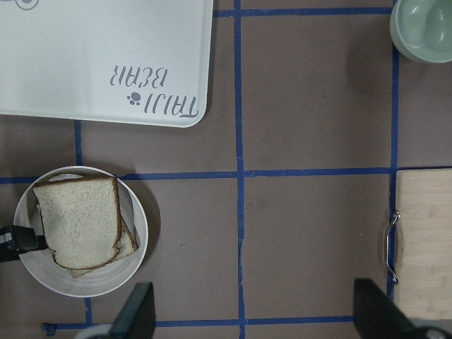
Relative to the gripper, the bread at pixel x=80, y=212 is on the left.
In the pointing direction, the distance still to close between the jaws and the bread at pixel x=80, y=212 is 302 mm.
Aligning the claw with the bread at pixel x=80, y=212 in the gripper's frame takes 220 mm left and 36 mm down.
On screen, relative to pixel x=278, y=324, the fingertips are higher.
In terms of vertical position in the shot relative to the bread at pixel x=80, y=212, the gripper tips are further down.
